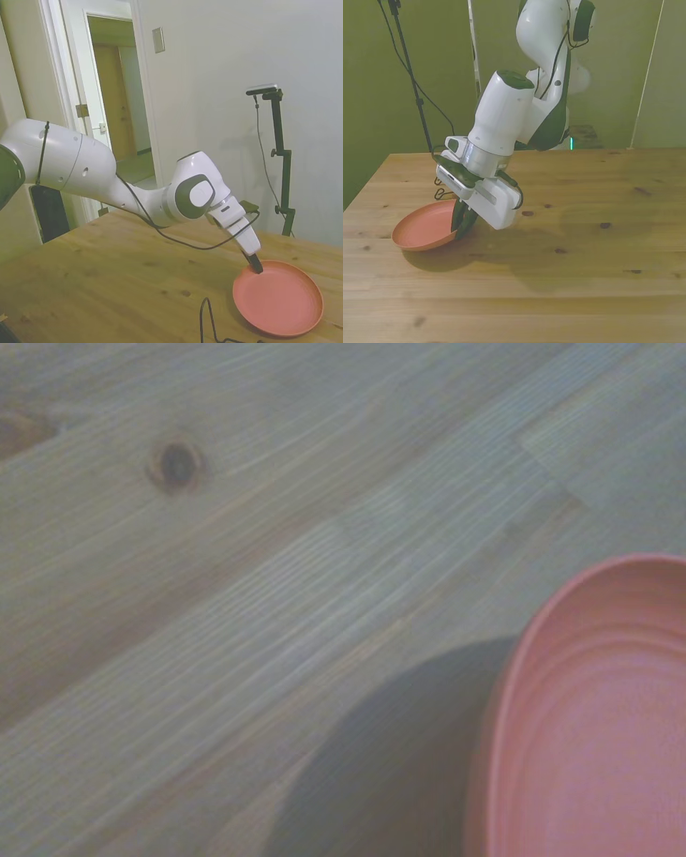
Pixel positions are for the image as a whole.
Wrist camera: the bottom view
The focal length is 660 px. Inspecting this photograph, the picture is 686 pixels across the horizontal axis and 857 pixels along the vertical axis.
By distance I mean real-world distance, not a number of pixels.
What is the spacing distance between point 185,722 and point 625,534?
0.612ft

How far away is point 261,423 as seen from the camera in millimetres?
253

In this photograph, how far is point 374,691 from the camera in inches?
8.41

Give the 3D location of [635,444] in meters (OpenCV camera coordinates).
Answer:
(0.129, -0.070, 0.292)

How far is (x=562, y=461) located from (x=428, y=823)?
16.4cm

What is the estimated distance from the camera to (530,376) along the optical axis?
29.7cm

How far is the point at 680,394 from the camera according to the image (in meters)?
0.315

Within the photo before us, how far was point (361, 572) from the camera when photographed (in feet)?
0.764

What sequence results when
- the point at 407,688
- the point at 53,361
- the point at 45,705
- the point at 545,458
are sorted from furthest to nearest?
1. the point at 545,458
2. the point at 53,361
3. the point at 407,688
4. the point at 45,705

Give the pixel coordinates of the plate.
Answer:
[600, 730]

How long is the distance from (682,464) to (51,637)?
0.870ft

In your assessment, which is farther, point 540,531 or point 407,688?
point 540,531

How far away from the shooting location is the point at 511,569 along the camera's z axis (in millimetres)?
247

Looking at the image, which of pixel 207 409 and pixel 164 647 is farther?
pixel 207 409

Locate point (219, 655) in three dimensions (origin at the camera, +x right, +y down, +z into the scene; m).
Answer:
(-0.038, 0.016, 0.208)

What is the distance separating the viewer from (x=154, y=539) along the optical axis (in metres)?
0.221

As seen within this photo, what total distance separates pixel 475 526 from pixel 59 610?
0.150 meters

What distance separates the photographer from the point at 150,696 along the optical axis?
197mm
